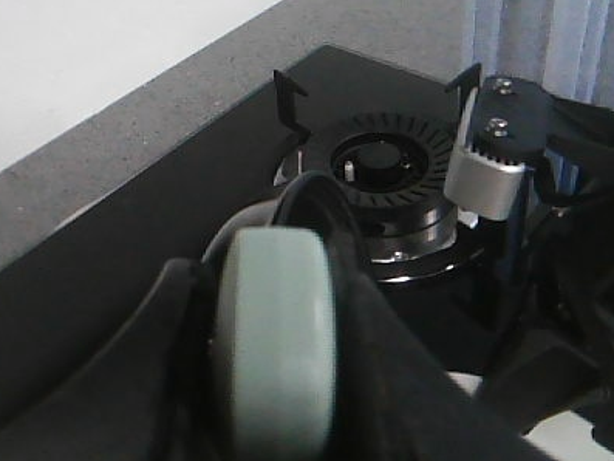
[request] how far the spot at pixel (x=469, y=441) from the spot at pixel (x=11, y=444)
Report lengths in meters. No need to be exact. Just the number.
[reply] 0.04
[request] Which of the spot at pixel (x=511, y=268) or the spot at pixel (x=211, y=42) is the shorter distance from the camera?
[reply] spot at pixel (x=511, y=268)
[request] Compute the depth of the spot at pixel (x=469, y=441) in camera coordinates. Report lengths in meters. No need to be exact. Just the number.
[reply] 0.08
[request] Between the spot at pixel (x=568, y=240) and the spot at pixel (x=226, y=364), which is at greater depth?
[reply] spot at pixel (x=568, y=240)
[request] Who's closer to the camera, the spot at pixel (x=552, y=256) or the spot at pixel (x=11, y=444)?
[reply] spot at pixel (x=11, y=444)
[request] Any idea how far the spot at pixel (x=568, y=240) is from the spot at pixel (x=511, y=268) (meters)? No need to be exact. Just the number.
[reply] 0.17
